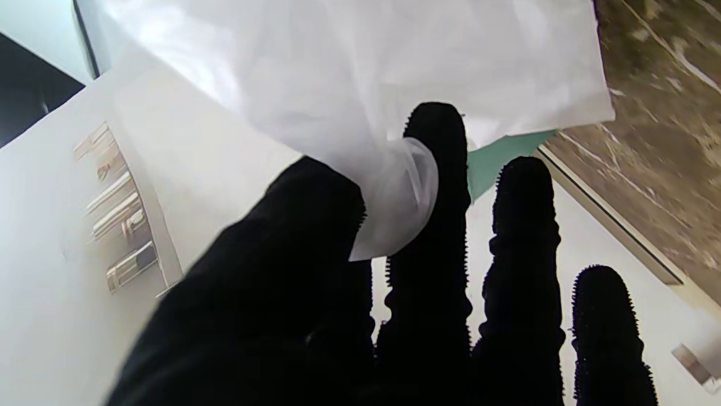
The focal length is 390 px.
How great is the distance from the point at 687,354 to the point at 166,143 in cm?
104.8

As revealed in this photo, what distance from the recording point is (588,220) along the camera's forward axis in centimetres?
54.6

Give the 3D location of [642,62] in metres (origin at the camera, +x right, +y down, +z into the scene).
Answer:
(0.210, -0.105, 0.269)

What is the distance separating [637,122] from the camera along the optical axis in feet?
1.039

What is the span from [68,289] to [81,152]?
358mm

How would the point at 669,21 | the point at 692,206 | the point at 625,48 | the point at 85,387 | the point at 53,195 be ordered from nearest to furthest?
the point at 669,21 < the point at 625,48 < the point at 692,206 < the point at 85,387 < the point at 53,195

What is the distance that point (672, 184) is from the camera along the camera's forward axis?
32.4 cm

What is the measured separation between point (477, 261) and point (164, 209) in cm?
67.0

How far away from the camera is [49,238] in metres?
0.984

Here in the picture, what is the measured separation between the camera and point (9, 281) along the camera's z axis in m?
0.990

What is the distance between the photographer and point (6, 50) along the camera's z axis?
2.627m

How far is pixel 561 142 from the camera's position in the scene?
465 millimetres

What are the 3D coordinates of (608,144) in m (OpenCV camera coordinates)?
(0.257, -0.061, 0.378)

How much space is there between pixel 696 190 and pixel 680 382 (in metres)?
0.286

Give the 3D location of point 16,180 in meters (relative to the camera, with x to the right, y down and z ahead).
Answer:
(-0.908, -0.059, 1.123)

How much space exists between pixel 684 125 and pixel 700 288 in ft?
0.811

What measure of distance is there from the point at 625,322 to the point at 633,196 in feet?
1.156

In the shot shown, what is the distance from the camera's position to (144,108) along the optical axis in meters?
1.026

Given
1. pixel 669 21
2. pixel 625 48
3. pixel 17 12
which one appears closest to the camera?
pixel 669 21

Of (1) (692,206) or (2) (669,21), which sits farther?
(1) (692,206)

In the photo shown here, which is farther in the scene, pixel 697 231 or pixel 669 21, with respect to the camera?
pixel 697 231

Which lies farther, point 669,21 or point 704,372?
point 704,372

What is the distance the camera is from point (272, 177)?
809 mm
